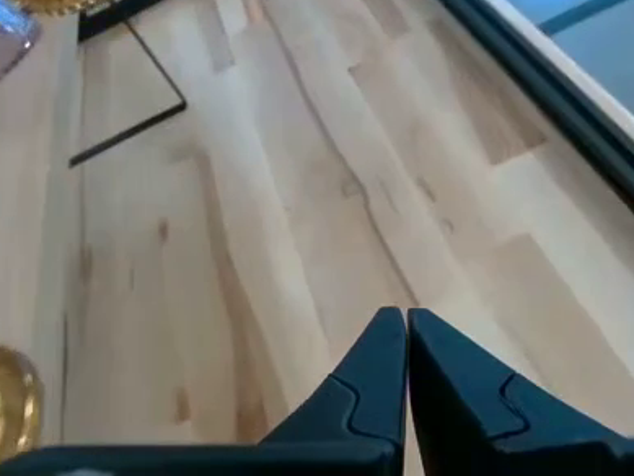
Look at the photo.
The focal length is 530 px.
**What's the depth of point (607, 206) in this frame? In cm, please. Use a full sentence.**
Along the camera's viewing axis, point (607, 206) is 28.6 cm out.

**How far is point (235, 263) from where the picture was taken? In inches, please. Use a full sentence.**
Measured from the camera, point (235, 263) is 14.4 in away.

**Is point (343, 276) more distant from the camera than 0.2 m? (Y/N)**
Y

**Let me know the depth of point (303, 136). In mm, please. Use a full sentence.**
Point (303, 136) lies at roughly 418 mm from the camera.

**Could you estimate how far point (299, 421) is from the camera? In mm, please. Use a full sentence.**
Along the camera's viewing axis, point (299, 421) is 63 mm out.

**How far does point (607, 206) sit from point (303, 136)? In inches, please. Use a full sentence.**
A string stretched from point (303, 136) to point (607, 206) would measure 8.9 in.

